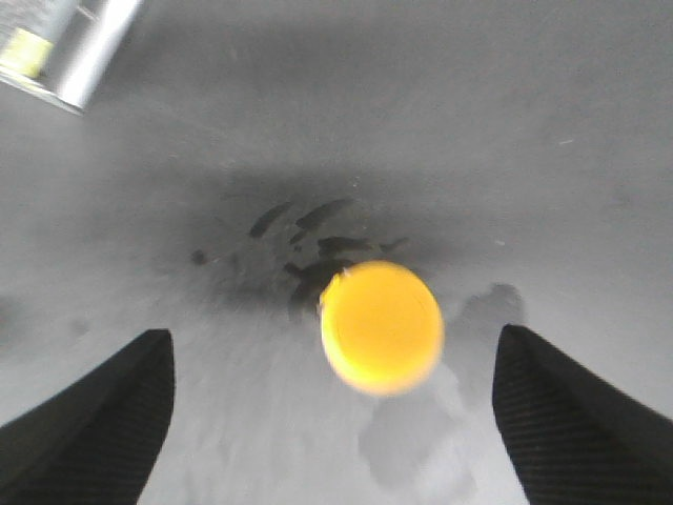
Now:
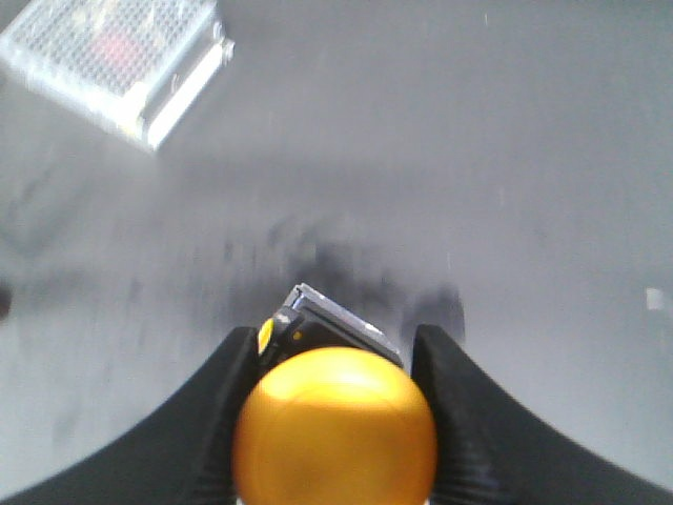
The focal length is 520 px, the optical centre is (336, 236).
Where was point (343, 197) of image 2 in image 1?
[353, 168]
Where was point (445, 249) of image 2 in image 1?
[502, 233]
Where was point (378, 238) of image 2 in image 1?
[407, 225]
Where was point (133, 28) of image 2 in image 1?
out of view
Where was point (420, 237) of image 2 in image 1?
[465, 218]
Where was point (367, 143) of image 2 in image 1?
[380, 80]
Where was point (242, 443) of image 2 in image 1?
on the gripper
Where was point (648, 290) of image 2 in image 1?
out of view
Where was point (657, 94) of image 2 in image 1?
out of view
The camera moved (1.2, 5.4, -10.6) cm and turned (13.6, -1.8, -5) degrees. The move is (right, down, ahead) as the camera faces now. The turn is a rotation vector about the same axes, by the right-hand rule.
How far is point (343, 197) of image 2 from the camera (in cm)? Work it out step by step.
In image 1: (353, 168)
Lens distortion: small
Without the rotation = (353, 168) rotated by (-13.6, 1.8, 5) degrees = (370, 294)
Parallax in y = 294 - 197 = 97 px
Pixels from centre = 294 - 236 = 58 px
Depth = (focal length · move down - pixels from centre · move ahead) / parallax = (520 · 5.4 - 58 · (-10.6)) / 97 = (2808 - (-614.8)) / 97 = 3422.8 / 97 = 35.3 cm
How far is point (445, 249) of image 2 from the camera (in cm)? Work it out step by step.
In image 1: (502, 233)
Lens distortion: small
Without the rotation = (502, 233) rotated by (-13.6, 1.8, 5) degrees = (520, 375)
Parallax in y = 375 - 249 = 126 px
Pixels from centre = 375 - 236 = 139 px
Depth = (focal length · move down - pixels from centre · move ahead) / parallax = (520 · 5.4 - 139 · (-10.6)) / 126 = (2808 - (-1473.4)) / 126 = 4281.4 / 126 = 34.0 cm
